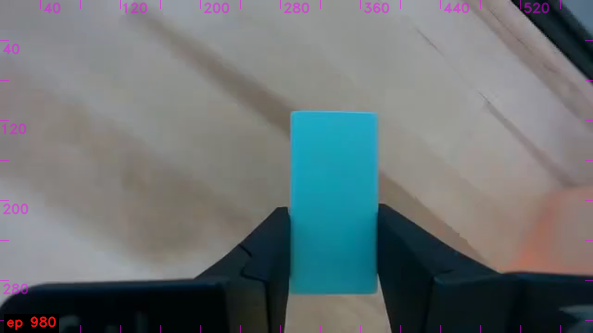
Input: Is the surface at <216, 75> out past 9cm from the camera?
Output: yes
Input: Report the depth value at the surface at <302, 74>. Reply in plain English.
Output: The picture puts the surface at <302, 74> at a depth of 15cm.
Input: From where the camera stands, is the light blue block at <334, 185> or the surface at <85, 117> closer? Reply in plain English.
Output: Of the light blue block at <334, 185> and the surface at <85, 117>, the camera is closer to the light blue block at <334, 185>.
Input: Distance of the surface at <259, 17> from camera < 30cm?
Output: yes
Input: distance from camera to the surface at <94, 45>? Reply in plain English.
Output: Along the camera's viewing axis, the surface at <94, 45> is 13cm out.
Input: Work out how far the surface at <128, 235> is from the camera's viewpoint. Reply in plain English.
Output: The surface at <128, 235> lies at roughly 14cm from the camera.
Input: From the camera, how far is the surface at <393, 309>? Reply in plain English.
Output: The surface at <393, 309> has a depth from the camera of 8cm.
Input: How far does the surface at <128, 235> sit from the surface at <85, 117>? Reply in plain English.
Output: distance from the surface at <85, 117> to the surface at <128, 235> is roughly 6cm
